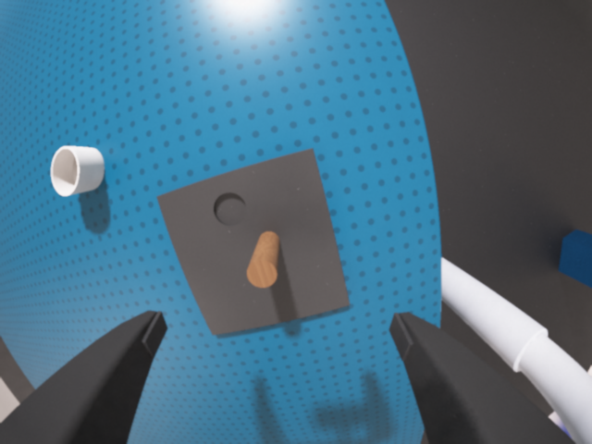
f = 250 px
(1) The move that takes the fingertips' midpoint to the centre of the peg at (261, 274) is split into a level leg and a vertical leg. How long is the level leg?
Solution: 11 mm
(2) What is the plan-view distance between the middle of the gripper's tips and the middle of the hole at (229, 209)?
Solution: 52 mm
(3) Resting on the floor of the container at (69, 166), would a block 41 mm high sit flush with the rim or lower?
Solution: no
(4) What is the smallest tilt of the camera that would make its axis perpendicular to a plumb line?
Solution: 78°
